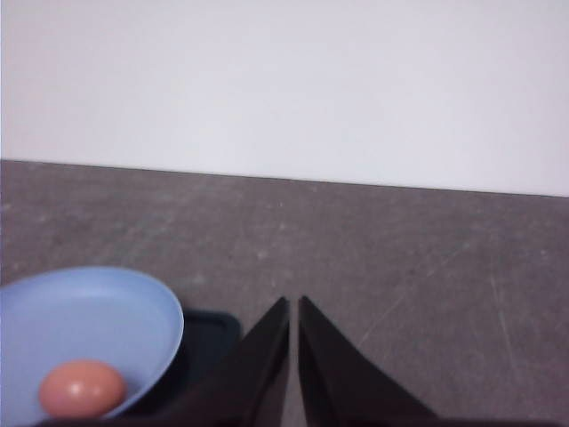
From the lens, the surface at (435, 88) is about 66.4 centimeters away.
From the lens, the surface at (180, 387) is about 32.7 centimeters away.
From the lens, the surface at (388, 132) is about 70.1 centimeters away.
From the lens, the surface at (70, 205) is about 61.9 centimeters away.
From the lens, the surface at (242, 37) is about 65.6 centimeters away.
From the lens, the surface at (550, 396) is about 33.6 centimeters away.
